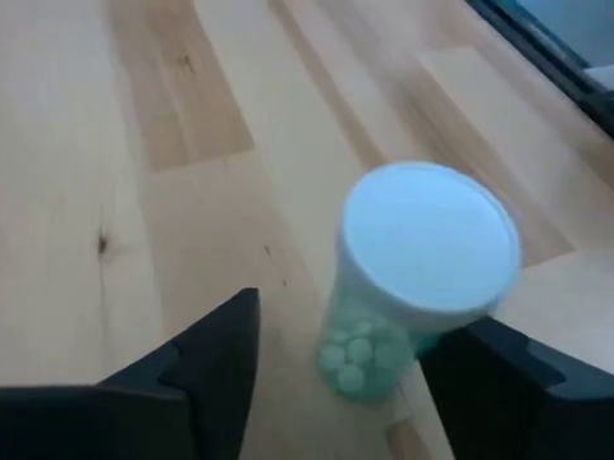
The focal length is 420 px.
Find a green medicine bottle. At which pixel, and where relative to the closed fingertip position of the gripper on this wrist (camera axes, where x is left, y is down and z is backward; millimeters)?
(402, 300), offset (-5, -11, 56)

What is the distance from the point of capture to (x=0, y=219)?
12.4 centimetres

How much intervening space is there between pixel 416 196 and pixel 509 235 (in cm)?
1.4

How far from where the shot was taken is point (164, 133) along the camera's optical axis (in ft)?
0.50

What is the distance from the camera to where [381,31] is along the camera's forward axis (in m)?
0.20

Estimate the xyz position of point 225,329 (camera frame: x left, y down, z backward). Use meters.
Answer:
(0.016, 0.019, -0.079)

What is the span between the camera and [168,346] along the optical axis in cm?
7.2

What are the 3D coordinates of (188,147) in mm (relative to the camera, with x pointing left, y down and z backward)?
(43, -30, -148)

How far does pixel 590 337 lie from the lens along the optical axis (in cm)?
11.9

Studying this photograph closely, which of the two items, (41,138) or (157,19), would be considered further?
(157,19)

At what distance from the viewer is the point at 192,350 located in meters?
0.07

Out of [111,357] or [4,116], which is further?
[4,116]

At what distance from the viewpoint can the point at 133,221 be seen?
0.13 m

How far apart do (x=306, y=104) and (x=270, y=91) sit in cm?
1.6

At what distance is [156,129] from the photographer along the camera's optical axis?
0.15 metres

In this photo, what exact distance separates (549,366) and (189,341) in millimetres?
59

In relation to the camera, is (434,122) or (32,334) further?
(434,122)

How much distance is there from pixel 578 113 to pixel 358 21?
109 millimetres

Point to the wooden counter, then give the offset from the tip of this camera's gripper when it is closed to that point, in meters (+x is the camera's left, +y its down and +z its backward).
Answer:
(77, 166), offset (0.085, -0.042, -0.029)
